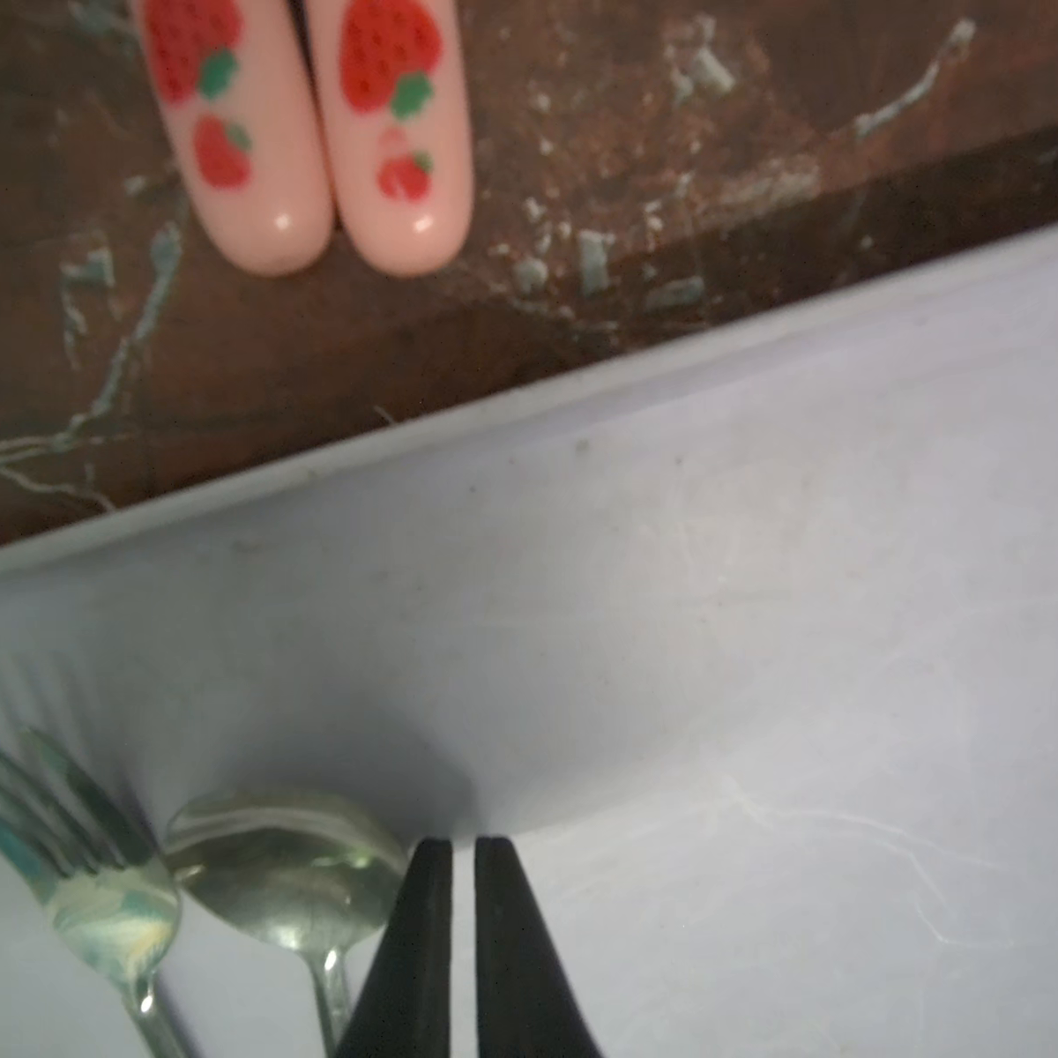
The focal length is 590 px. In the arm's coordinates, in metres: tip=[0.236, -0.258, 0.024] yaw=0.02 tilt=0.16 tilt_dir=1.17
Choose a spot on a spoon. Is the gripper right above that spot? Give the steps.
Spoon: at (284, 870)
Going straight down, the gripper lands at: (459, 825)
Offset right in the image ≈ -0.028 m
Offset up in the image ≈ 0.002 m
Image right, in the arm's axes = (cos(yaw), sin(yaw)) = (cos(0.02), sin(0.02)) = (1.000, 0.020)
Image up, in the arm's axes = (-sin(yaw), cos(yaw)) = (-0.020, 1.000)
Move = offset right × image right + offset up × image up = -0.028 × (1.000, 0.020) + 0.002 × (-0.020, 1.000) = (-0.028, 0.001) m
New position = tip + move = (0.236, -0.258) + (-0.028, 0.001) = (0.208, -0.257) m
Length of the move = √((-0.028)² + 0.001²) = 0.028 m
Lined up (within 0.02 m)? 0.028 ≥ 0.02, so no
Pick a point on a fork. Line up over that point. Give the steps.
Fork: at (55, 826)
Going straight down, the gripper lands at: (459, 825)
Offset right in the image ≈ -0.066 m
Offset up in the image ≈ 0.004 m
Image right, in the arm's axes = (cos(yaw), sin(yaw)) = (cos(0.02), sin(0.02)) = (1.000, 0.020)
Image up, in the arm's axes = (-sin(yaw), cos(yaw)) = (-0.020, 1.000)
Move = offset right × image right + offset up × image up = -0.066 × (1.000, 0.020) + 0.004 × (-0.020, 1.000) = (-0.066, 0.003) m
New position = tip + move = (0.236, -0.258) + (-0.066, 0.003) = (0.170, -0.255) m
Length of the move = √((-0.066)² + 0.003²) = 0.066 m
Lined up already (within 0.02 m)? 0.066 ≥ 0.02, so no
